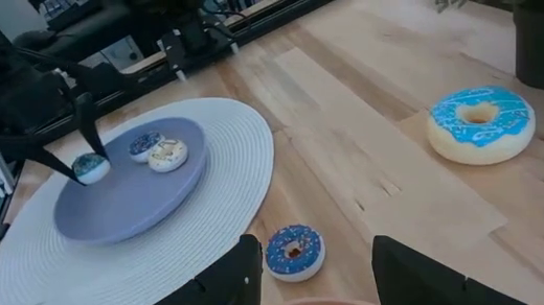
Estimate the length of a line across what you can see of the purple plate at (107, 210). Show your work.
True size: about 18.8 cm
Edges: (73, 240), (196, 124)
Apparent size = sqrt((196 - 73)^2 + (240 - 124)^2) = 169 px
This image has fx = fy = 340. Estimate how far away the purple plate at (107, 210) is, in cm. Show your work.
Depth = focal length * true size / apparent size = 340 * 18.8 / 169 = 37.8 cm
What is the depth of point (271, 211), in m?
0.32
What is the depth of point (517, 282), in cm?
21.5
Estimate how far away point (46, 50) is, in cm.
78.2
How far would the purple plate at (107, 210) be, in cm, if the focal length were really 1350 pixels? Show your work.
Depth = focal length * true size / apparent size = 1350 * 18.8 / 169 = 150.2 cm
